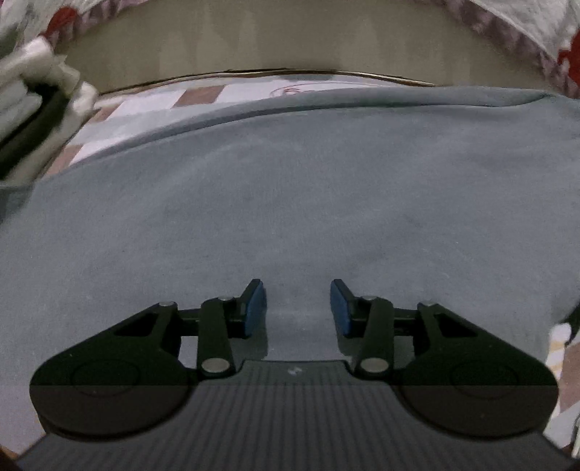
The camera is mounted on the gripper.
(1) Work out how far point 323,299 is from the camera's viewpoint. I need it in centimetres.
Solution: Roughly 14 cm.
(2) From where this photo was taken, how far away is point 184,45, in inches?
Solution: Roughly 14 in.
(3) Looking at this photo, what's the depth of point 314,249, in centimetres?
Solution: Roughly 16 cm.
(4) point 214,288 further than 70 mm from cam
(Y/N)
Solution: Y.
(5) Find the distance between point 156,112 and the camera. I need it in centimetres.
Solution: Roughly 36 cm.
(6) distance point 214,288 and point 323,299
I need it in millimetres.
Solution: Roughly 61 mm.
